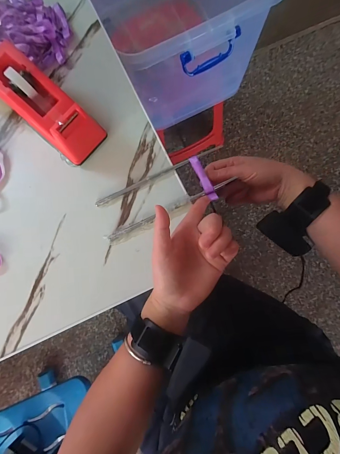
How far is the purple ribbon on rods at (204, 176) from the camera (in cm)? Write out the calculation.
Endpoints: (192, 156), (214, 200)
True size ≈ 6.3 cm
Size in pixels = √((214 - 192)² + (200 - 156)²) = 49 px
Focal length ≈ 250 px
Distance = focal length · true size / size in pixels = 250 · 6.3 / 49 = 32.1 cm
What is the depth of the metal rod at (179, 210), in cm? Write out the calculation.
Endpoints: (109, 242), (236, 178)
True size ≈ 18.3 cm
Size in pixels = √((236 - 109)² + (242 - 178)²) = 142 px
Distance = focal length · true size / size in pixels = 250 · 18.3 / 142 = 32.2 cm
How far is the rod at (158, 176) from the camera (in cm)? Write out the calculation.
Endpoints: (95, 205), (222, 146)
True size ≈ 18.6 cm
Size in pixels = √((222 - 95)² + (205 - 146)²) = 140 px
Distance = focal length · true size / size in pixels = 250 · 18.6 / 140 = 33.2 cm
